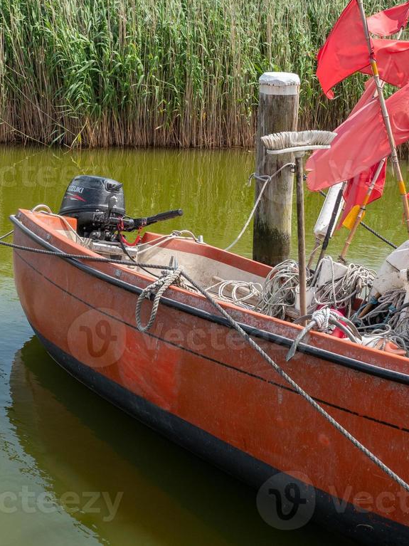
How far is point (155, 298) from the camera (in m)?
4.453
